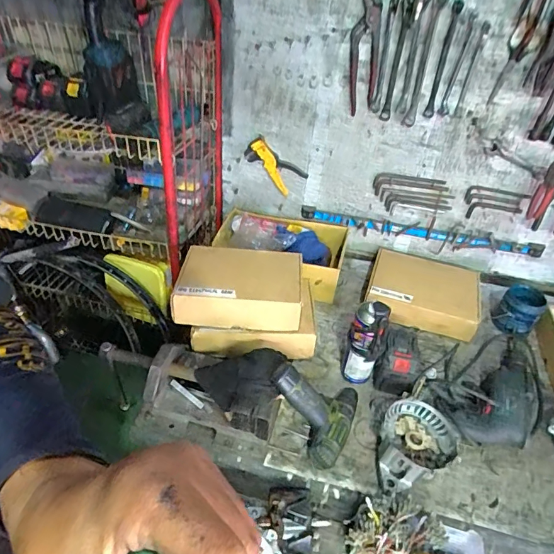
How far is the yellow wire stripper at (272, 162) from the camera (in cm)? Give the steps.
Edge pixels: (260, 135), (305, 179)
Real size ≈ 16.7 cm
Apparent size = √((305 − 260)² + (179 − 135)²) = 63 px
Focal length ≈ 430 px
Distance from the camera = focal length × real size ÷ apparent size = 430 × 16.7 ÷ 63 = 114.0 cm
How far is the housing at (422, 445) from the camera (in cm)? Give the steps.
Edge pixels: (409, 397), (409, 488)
Real size ≈ 17.1 cm
Apparent size = 488 − 397 = 91 px
Distance from the camera = focal length × real size ÷ apparent size = 430 × 17.1 ÷ 91 = 80.8 cm
